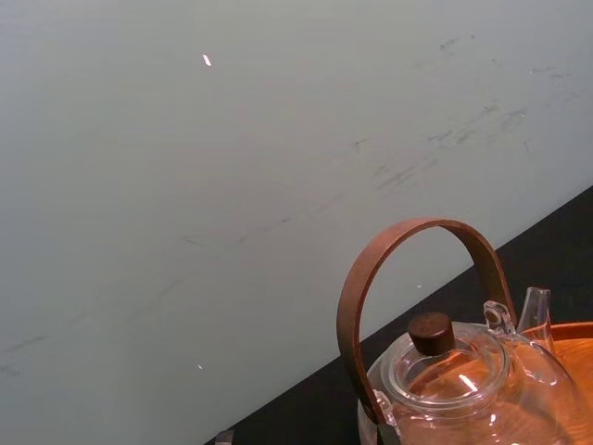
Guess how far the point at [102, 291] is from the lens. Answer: It's about 38.3 cm away.
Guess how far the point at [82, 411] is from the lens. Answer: It's about 40.0 cm away.
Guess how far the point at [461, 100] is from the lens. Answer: It's about 45.7 cm away.
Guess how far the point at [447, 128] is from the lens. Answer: It's about 45.8 cm away.
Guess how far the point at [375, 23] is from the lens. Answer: It's about 40.7 cm away.
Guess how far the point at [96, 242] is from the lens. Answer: It's about 37.3 cm away.
